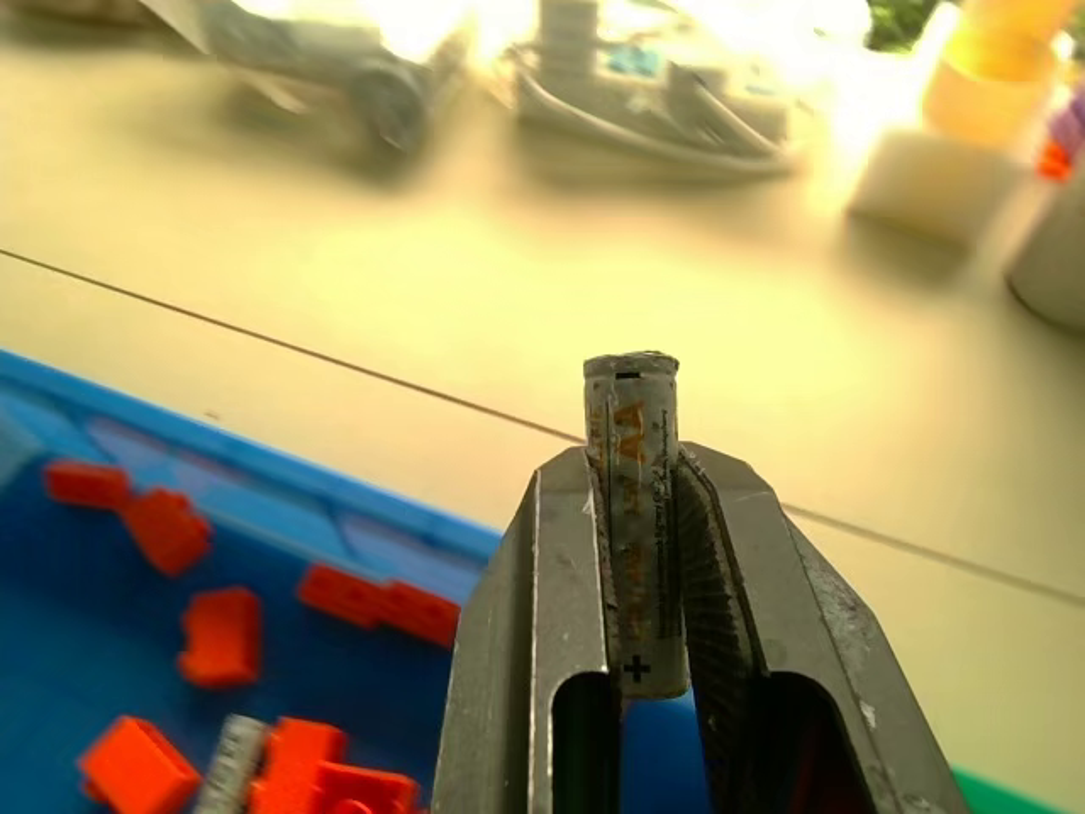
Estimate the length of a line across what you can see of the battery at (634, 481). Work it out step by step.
Real size ≈ 4.7 cm
Edges: (630, 354), (641, 698)
Apparent size = √((641 − 630)² + (698 − 354)²) = 344 px
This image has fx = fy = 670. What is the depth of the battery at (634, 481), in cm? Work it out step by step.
Distance from the camera = focal length × real size / apparent size = 670 × 4.7 / 344 = 9.2 cm
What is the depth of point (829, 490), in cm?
26.2
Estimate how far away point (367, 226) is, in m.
0.35
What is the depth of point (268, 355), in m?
0.29
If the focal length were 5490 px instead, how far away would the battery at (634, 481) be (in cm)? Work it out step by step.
Distance from the camera = focal length × real size / apparent size = 5490 × 4.7 / 344 = 75.0 cm
